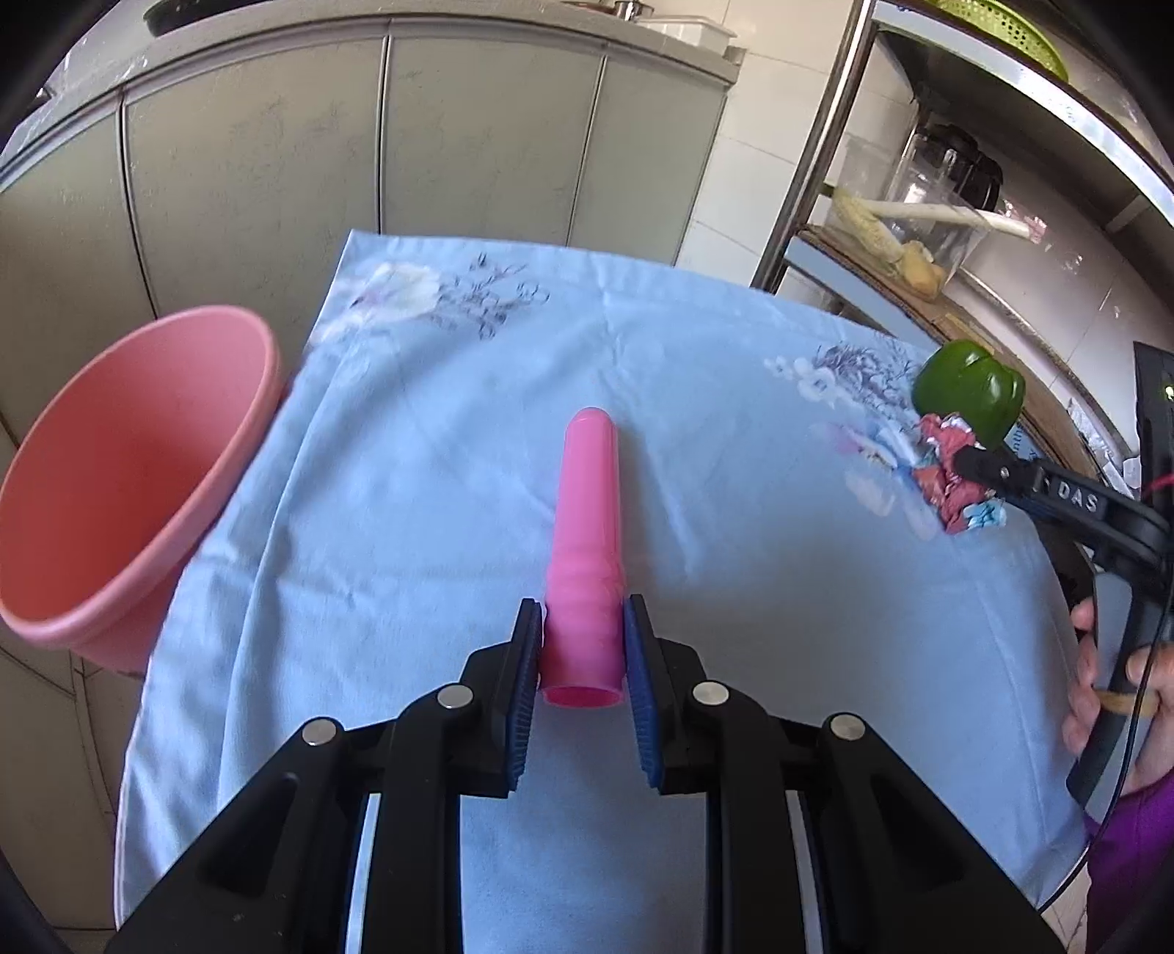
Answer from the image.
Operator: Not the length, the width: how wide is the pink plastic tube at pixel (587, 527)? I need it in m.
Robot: About 0.021m.
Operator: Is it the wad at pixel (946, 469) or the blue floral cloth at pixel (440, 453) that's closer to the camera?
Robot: The closer one is the blue floral cloth.
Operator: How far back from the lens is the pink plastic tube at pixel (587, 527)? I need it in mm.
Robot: I'd estimate 134mm.
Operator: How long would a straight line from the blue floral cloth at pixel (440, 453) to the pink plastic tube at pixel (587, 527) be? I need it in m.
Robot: It's about 0.074m.
